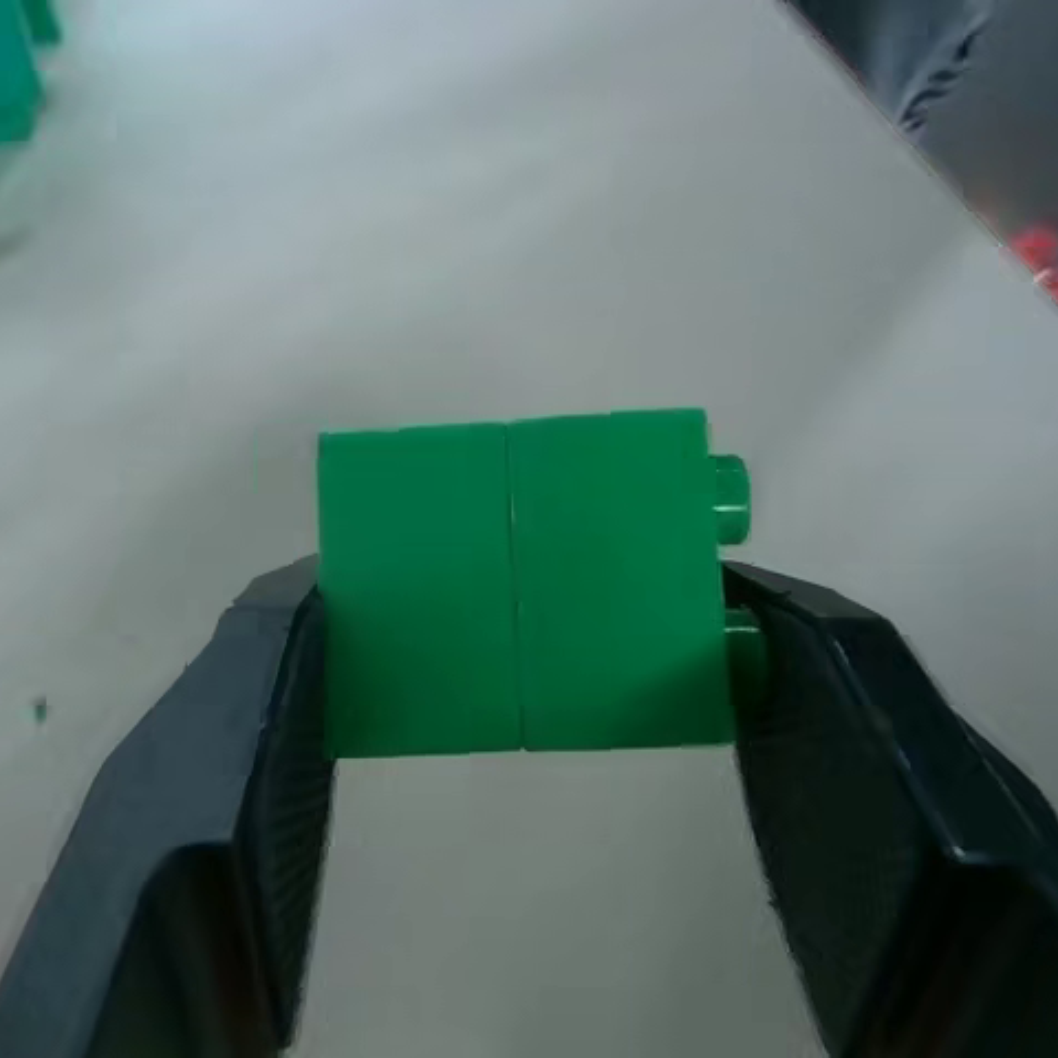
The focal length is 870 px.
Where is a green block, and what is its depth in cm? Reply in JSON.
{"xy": [413, 501], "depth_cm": 8.6}
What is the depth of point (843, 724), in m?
0.07
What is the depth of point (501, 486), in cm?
8.6
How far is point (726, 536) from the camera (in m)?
0.09
